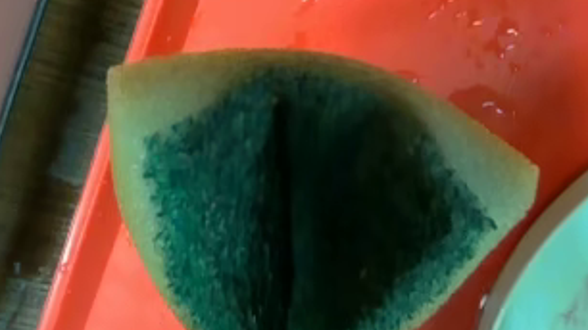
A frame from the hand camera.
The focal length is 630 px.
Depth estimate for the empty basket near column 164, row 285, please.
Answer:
I don't see the empty basket anywhere in the frame.
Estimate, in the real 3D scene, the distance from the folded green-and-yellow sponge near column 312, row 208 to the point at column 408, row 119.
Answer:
0.7 inches
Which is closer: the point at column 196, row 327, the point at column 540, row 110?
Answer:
the point at column 196, row 327
